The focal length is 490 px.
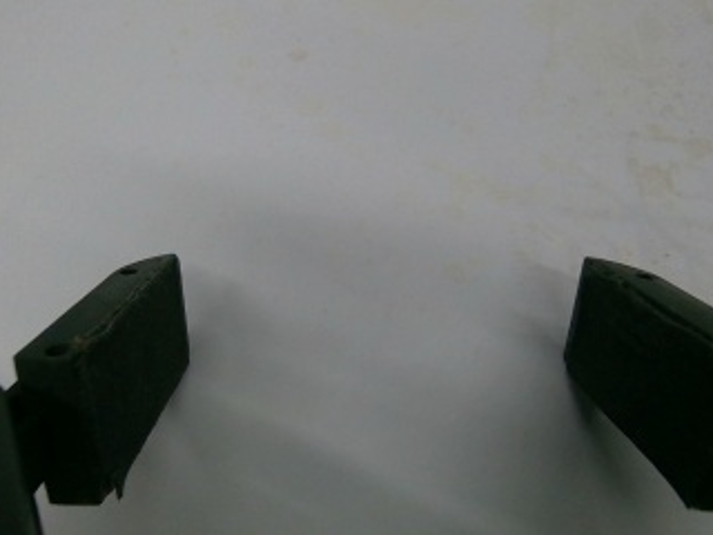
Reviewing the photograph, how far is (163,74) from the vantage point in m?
0.139

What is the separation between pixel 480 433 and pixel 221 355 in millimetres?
57

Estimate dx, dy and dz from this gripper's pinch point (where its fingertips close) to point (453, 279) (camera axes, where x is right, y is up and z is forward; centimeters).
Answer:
(1.9, 0.4, 0.2)

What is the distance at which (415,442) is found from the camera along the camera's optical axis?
0.323 feet

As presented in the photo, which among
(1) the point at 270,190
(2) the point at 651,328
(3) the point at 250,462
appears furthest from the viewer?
(1) the point at 270,190

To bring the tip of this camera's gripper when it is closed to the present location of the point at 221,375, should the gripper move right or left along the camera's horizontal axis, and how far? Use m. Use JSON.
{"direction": "left", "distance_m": 0.033}

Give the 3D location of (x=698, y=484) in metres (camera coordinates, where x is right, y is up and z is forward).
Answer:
(0.045, -0.029, 0.066)

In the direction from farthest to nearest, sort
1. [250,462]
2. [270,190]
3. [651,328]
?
[270,190], [250,462], [651,328]

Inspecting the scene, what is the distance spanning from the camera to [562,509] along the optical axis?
0.311 feet

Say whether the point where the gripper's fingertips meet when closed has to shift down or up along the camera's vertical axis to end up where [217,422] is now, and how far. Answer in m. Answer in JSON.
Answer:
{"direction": "down", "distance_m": 0.025}

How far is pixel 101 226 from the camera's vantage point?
116 millimetres

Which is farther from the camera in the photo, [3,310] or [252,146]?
[252,146]

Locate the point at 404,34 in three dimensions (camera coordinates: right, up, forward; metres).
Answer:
(0.015, 0.072, 0.151)

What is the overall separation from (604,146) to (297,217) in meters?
0.087

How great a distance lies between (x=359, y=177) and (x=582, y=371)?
0.225 feet

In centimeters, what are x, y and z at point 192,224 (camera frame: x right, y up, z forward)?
(-4.0, 1.1, 11.8)

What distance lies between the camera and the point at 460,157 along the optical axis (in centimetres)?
13.1

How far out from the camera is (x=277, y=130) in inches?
5.19

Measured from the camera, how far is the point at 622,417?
7.9 cm

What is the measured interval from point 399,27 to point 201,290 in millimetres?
103

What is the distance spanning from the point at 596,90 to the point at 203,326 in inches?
5.06

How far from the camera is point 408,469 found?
0.096 meters

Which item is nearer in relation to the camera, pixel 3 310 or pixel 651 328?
pixel 651 328

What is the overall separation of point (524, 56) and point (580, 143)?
35 mm

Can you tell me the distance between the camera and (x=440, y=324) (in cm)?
11.0

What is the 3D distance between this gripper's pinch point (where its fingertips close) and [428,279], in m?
0.014
